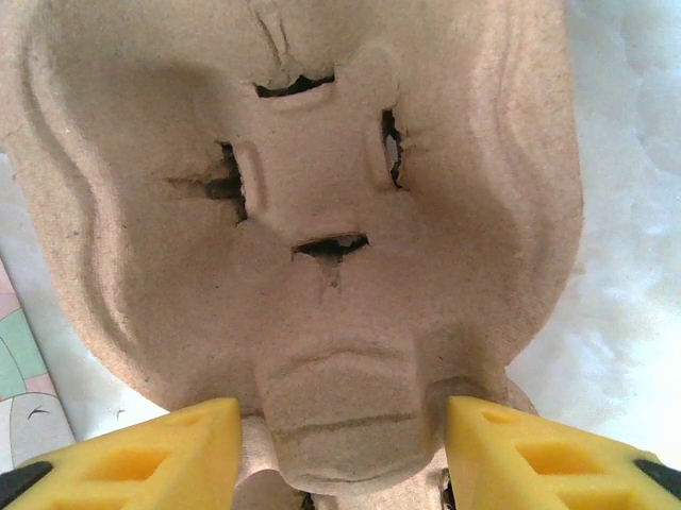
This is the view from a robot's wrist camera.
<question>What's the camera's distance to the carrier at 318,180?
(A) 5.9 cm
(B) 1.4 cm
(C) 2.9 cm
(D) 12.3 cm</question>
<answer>D</answer>
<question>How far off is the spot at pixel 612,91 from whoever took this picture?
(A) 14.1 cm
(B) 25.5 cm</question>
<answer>A</answer>
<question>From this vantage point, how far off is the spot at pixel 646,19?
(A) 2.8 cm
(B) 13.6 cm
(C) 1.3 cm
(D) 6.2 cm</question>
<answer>B</answer>
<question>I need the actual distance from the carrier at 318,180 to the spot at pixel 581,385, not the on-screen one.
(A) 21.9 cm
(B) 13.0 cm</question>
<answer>B</answer>
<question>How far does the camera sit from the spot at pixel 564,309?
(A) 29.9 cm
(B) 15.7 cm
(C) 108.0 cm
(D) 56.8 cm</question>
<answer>B</answer>
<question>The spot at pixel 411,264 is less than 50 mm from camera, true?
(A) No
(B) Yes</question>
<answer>A</answer>
